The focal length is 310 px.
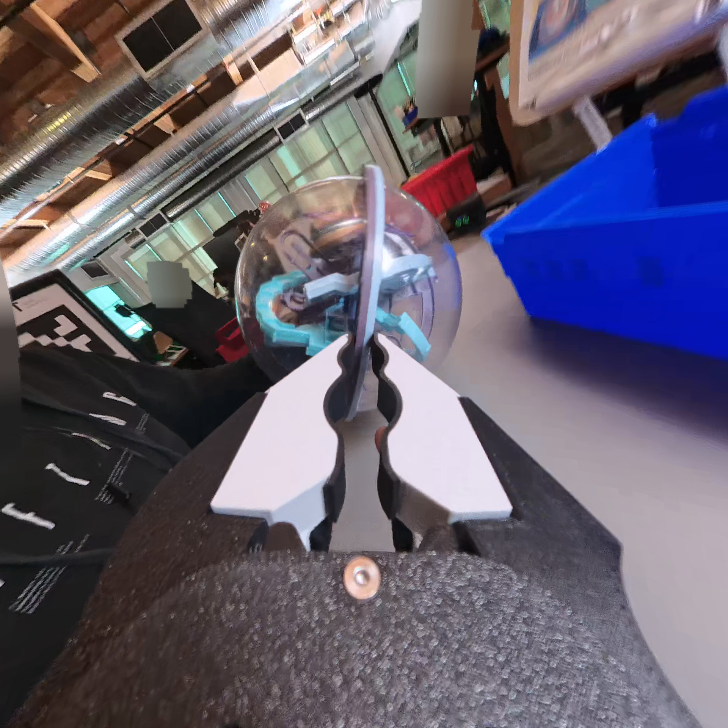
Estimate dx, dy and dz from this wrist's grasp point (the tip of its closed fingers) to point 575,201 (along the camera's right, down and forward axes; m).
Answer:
(0.212, -0.149, 0.155)

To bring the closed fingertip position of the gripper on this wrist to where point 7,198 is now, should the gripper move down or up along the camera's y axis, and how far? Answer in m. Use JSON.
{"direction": "up", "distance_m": 1.562}

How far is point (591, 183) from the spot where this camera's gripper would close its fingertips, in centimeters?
32.4

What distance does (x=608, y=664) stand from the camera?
41 millimetres

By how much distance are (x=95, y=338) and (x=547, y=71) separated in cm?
101.6

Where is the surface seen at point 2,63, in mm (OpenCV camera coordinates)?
(-3181, -2641, 2685)

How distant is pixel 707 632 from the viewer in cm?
11.4

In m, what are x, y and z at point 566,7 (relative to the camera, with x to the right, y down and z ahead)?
(0.235, -0.414, 0.355)

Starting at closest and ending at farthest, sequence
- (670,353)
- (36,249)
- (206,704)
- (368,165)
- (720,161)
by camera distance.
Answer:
(206,704) → (368,165) → (670,353) → (720,161) → (36,249)

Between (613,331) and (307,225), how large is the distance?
0.250 m

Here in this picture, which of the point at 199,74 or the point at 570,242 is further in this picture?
the point at 199,74

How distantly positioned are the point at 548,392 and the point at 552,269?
102 mm

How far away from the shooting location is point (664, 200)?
1.062 feet

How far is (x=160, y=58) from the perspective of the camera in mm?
2545

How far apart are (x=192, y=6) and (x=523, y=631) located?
405.6 centimetres

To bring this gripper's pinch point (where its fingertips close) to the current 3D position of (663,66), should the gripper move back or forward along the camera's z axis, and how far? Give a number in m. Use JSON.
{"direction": "forward", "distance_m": 1.198}

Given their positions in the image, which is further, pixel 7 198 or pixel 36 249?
pixel 36 249

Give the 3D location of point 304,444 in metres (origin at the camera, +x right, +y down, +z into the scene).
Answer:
(-0.015, 0.021, 0.078)

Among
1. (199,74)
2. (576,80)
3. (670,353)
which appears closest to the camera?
(670,353)

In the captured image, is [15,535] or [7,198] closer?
[15,535]

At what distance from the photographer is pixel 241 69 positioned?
4.519 meters

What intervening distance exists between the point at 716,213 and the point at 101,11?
4.924 m

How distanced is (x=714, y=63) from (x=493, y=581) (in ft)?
6.963

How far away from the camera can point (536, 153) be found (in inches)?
184.48

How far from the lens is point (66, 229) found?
4864 millimetres

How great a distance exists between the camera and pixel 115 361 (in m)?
0.434

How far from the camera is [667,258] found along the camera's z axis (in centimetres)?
17.2
